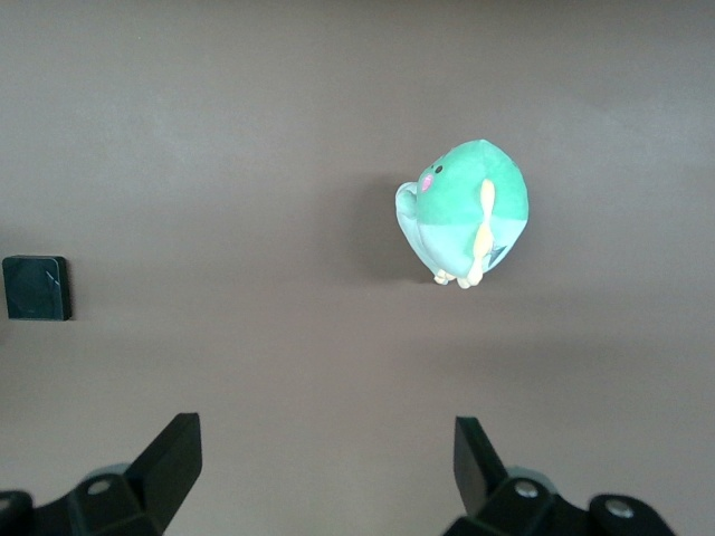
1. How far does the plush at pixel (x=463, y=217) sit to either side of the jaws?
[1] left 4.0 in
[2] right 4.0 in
2
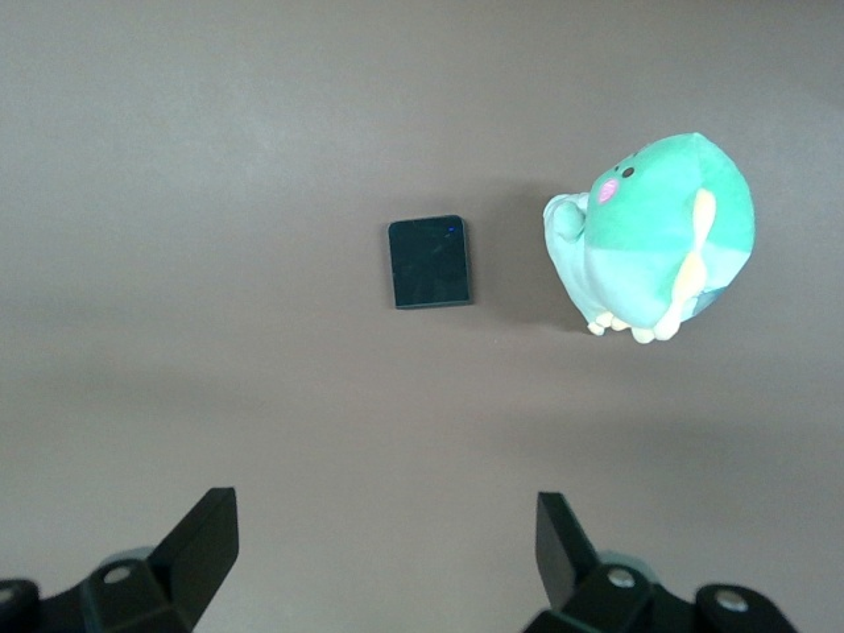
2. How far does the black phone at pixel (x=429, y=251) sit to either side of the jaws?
right 0.7 in
